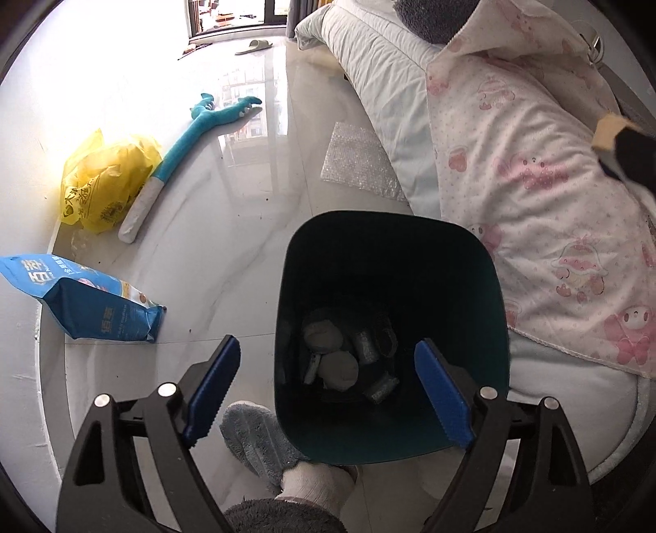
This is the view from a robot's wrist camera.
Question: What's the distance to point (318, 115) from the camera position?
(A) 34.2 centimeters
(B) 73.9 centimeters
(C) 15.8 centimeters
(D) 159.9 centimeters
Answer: B

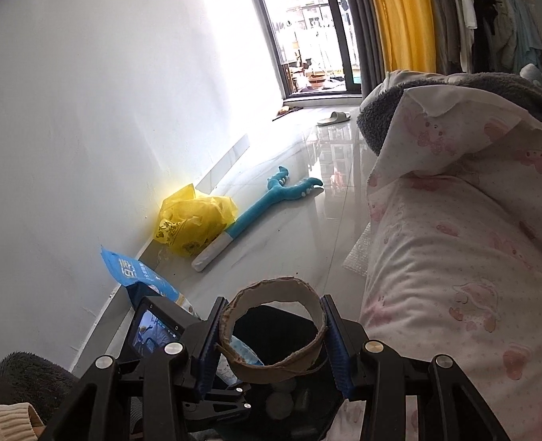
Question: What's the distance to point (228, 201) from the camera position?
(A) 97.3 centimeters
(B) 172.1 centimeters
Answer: A

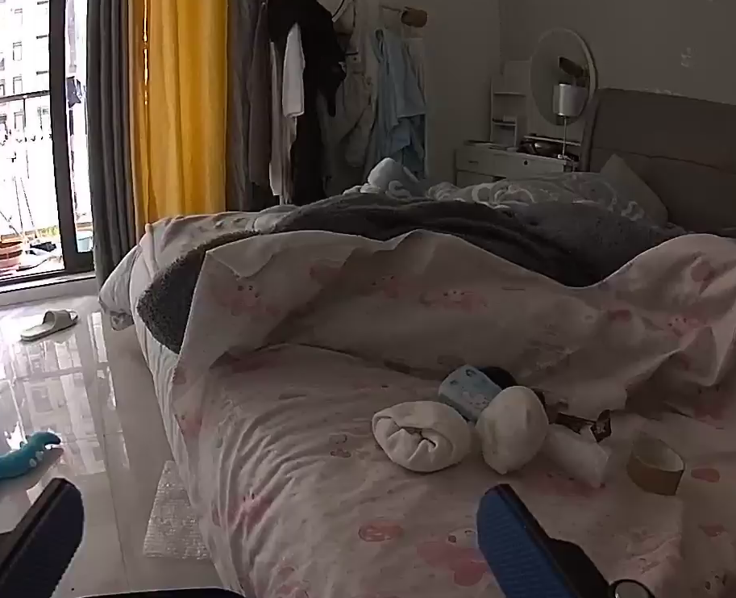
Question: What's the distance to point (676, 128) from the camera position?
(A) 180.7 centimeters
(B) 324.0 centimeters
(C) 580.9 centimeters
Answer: A

